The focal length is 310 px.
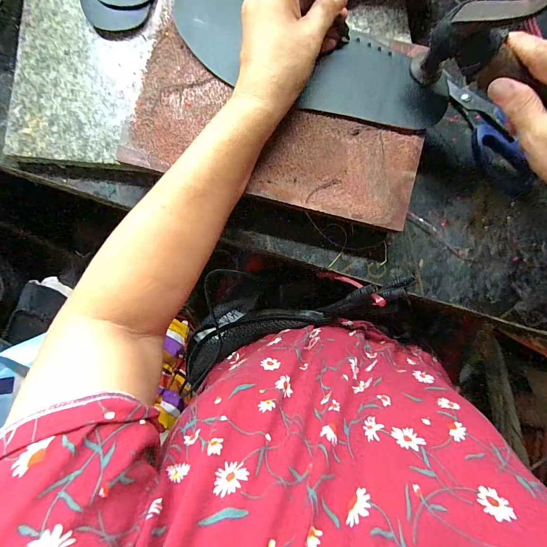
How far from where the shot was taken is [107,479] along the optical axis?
0.151m

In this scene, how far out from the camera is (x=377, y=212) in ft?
0.941

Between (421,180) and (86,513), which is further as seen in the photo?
(421,180)

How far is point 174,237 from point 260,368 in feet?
0.430

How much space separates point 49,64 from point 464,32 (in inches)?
15.07

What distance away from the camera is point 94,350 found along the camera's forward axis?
0.212 meters

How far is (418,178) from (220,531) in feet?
1.120

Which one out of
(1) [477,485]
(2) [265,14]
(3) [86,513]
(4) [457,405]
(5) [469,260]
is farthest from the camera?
(5) [469,260]

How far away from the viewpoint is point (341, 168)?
288mm

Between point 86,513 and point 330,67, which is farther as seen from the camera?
point 330,67

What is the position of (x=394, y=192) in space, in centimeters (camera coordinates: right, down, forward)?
(11.4, -7.7, 28.7)

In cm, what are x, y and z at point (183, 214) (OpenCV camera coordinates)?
(-6.9, -4.5, 23.5)

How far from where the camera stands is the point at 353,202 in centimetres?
28.8

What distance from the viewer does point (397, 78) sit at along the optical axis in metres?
0.288

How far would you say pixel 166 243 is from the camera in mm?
232

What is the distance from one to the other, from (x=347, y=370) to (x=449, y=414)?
82 mm

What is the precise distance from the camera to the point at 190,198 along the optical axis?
0.235 meters

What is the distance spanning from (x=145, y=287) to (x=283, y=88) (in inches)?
7.29

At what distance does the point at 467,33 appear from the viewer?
8.72 inches

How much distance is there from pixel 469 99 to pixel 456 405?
30.5cm

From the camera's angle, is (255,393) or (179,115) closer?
(255,393)

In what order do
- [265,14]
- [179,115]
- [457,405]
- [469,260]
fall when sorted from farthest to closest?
[469,260]
[179,115]
[457,405]
[265,14]

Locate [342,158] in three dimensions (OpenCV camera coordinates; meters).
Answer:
(0.065, -0.109, 0.288)
